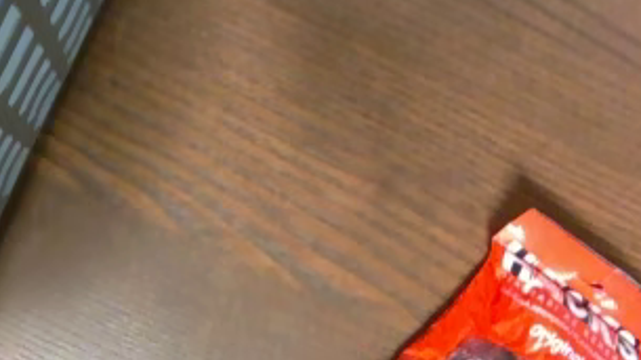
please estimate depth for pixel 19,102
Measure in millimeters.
The depth is 265 mm.
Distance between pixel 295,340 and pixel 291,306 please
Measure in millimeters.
Around 18 mm, point to point.
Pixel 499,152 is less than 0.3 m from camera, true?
no
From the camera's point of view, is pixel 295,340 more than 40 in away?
no
